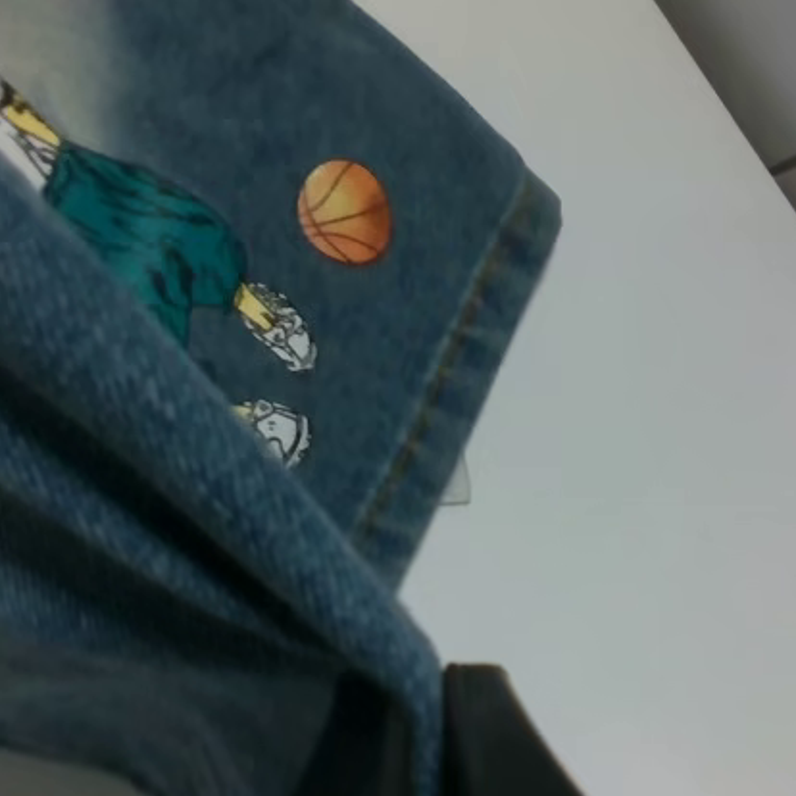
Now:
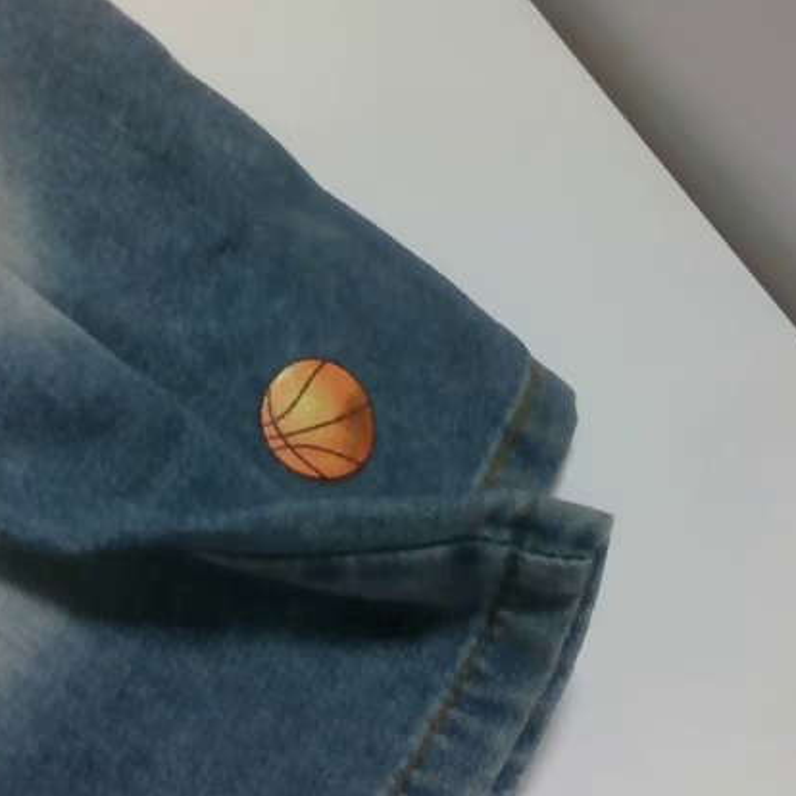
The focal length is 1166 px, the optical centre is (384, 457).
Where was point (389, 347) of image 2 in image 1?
[406, 152]
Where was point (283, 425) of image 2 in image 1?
[316, 216]
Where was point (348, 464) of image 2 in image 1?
[370, 251]
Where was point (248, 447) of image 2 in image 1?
[287, 233]
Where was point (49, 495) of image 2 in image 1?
[131, 264]
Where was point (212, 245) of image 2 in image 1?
[258, 52]
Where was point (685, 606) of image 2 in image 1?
[639, 388]
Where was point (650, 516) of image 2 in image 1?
[617, 311]
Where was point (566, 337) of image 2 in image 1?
[556, 150]
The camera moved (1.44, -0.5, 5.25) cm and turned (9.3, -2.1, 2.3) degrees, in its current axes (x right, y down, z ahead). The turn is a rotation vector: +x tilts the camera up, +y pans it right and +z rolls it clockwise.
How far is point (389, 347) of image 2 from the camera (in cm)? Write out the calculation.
Same point in image 1: (406, 152)
Lens distortion: small
With the camera's turn undone = (406, 152) rotated by (-9.3, 2.1, -2.3) degrees = (439, 346)
Shift in x = 439 - 389 = 50 px
Pixels from centre = 439 - 384 = 55 px
Depth = (focal length * move right - pixels from centre * move ahead) / shift = (1166 * 1.44 - 55 * 5.25) / 50 = (1679.04 - 288.75) / 50 = 1390.29 / 50 = 27.8 cm
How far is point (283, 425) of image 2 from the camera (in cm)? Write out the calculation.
Same point in image 1: (316, 216)
Lens distortion: small
With the camera's turn undone = (316, 216) rotated by (-9.3, 2.1, -2.3) degrees = (354, 411)
Shift in x = 354 - 283 = 71 px
Pixels from centre = 354 - 384 = -30 px
Depth = (focal length * move right - pixels from centre * move ahead) / shift = (1166 * 1.44 - (-30) * 5.25) / 71 = (1679.04 - (-157.5)) / 71 = 1836.54 / 71 = 25.9 cm
